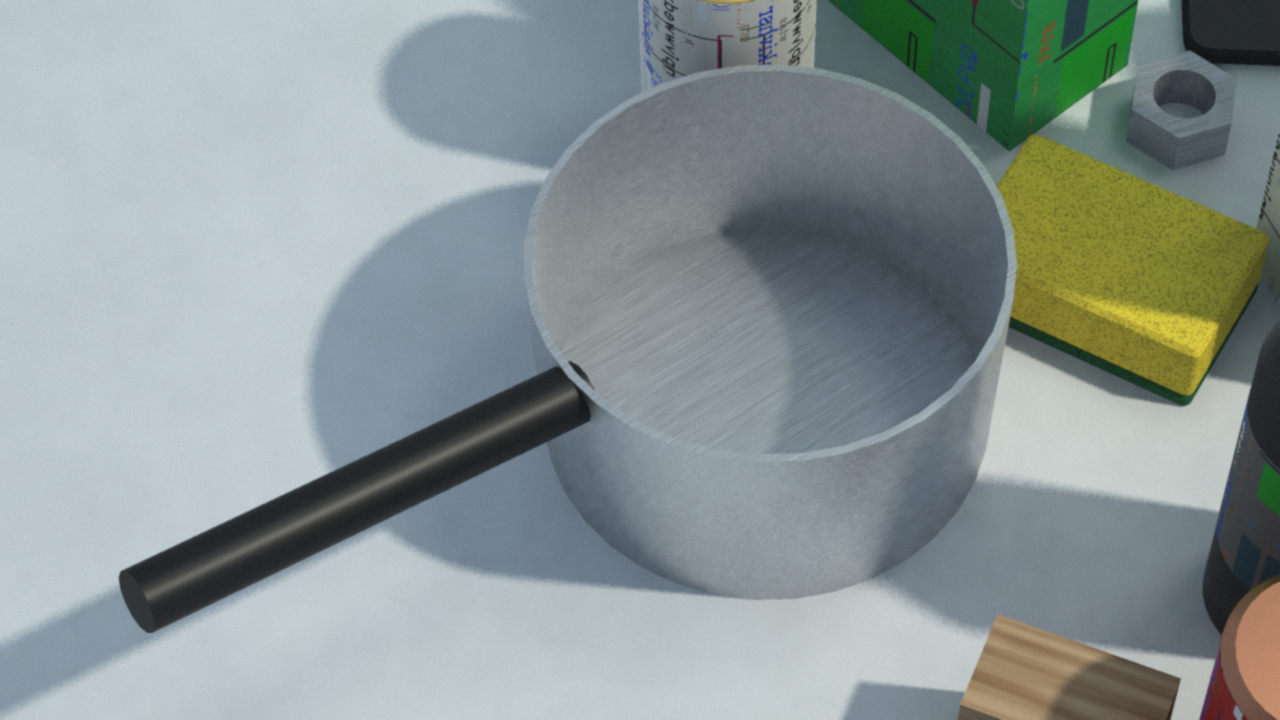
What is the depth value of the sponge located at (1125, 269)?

113.9 cm.

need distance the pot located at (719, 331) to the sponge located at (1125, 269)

15.2 cm.

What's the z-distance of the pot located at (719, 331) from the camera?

116.4 cm.

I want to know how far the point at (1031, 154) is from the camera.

117.0 cm.

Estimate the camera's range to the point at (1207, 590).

109.1 cm.

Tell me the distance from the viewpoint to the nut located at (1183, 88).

121.9 cm.

